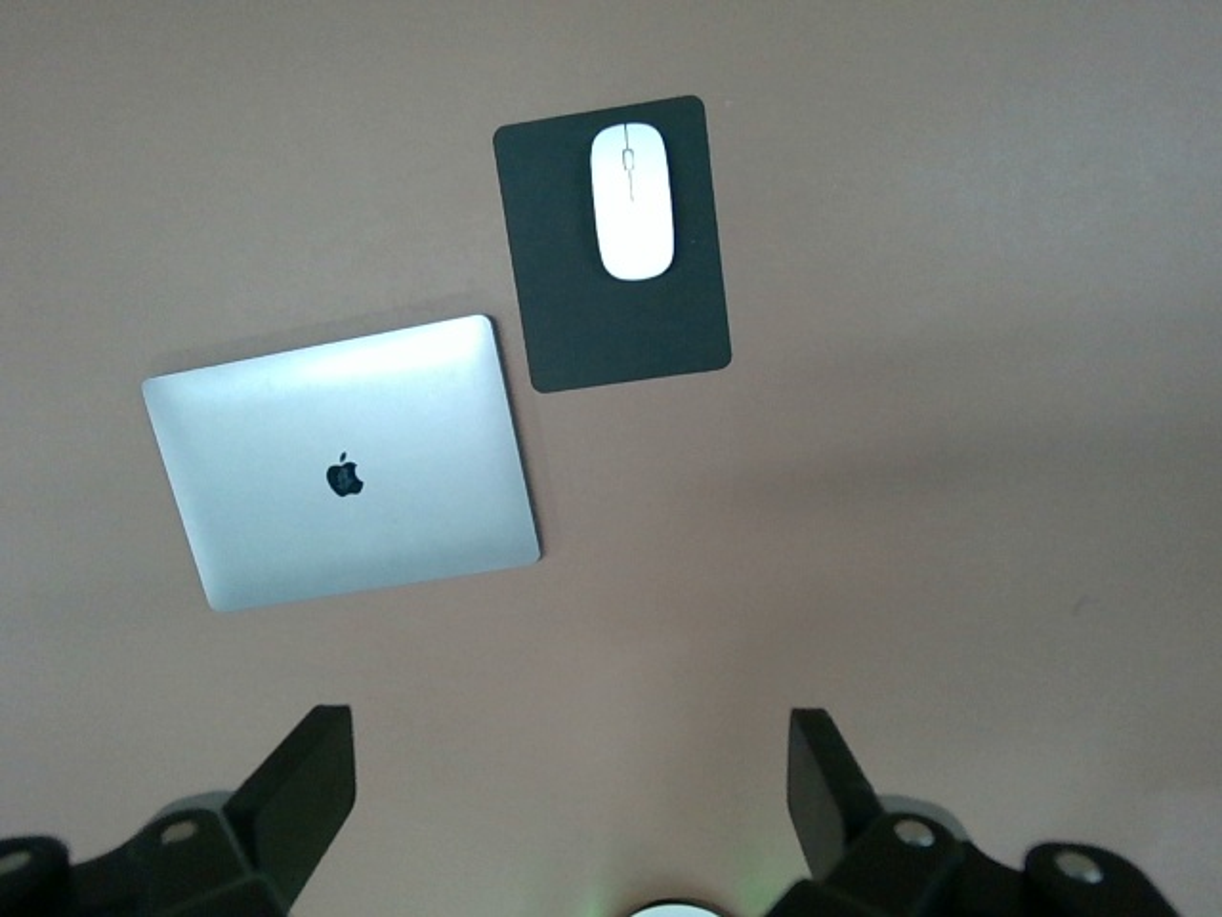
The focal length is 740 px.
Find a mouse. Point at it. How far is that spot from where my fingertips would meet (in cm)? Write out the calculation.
Where the fingertips would meet: pixel (570, 746), depth ≈ 16.4 cm
Mouse: pixel (631, 172), depth ≈ 55.3 cm
Ahead = object depth − fingertip depth = 55.3 − 16.4 = 38.9 cm
Right of the fingertips ≈ 2.1 cm
Down from the fingertips ≈ -28.2 cm
Total distance = √(ahead² + right² + down²) = √(38.9² + 2.1² + (-28.2)²) = 48.1 cm
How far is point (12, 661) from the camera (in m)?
0.683
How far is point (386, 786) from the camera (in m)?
0.697
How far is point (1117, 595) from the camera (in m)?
0.627
